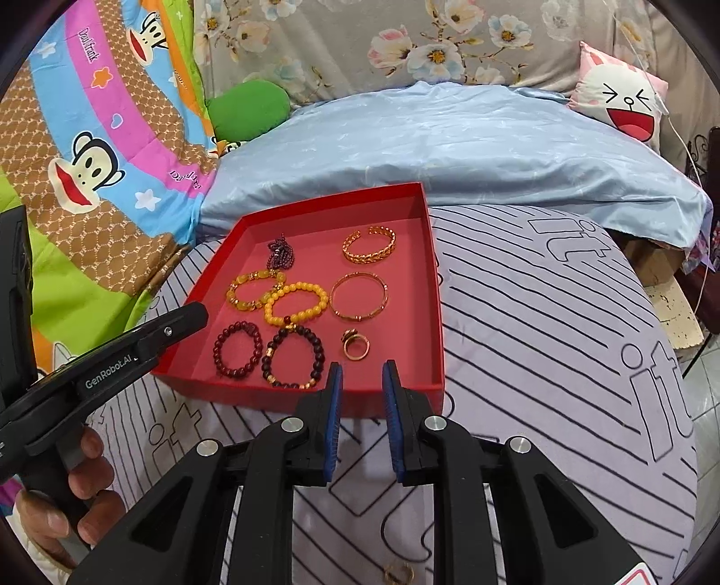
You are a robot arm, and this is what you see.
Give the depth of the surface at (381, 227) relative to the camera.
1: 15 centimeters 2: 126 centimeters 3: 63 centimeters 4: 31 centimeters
4

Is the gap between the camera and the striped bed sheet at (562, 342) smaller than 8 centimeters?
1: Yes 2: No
2

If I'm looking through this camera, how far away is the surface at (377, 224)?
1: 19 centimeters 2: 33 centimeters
2

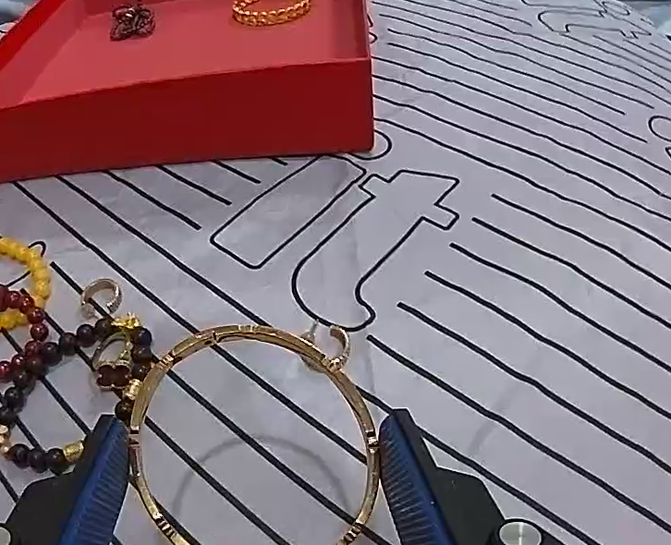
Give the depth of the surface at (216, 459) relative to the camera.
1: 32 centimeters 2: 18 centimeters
2

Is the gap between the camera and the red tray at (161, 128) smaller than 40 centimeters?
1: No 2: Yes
2

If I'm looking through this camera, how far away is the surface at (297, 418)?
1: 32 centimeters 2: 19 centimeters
2

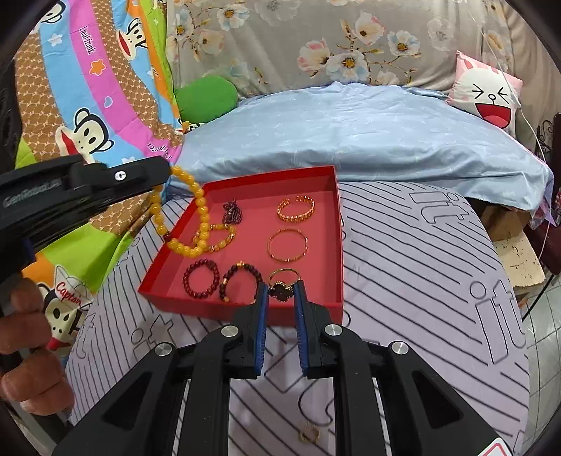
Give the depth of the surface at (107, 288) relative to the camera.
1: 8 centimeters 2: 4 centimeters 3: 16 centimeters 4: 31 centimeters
4

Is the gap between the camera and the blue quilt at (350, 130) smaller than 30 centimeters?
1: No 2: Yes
1

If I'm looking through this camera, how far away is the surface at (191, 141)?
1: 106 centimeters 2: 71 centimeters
2

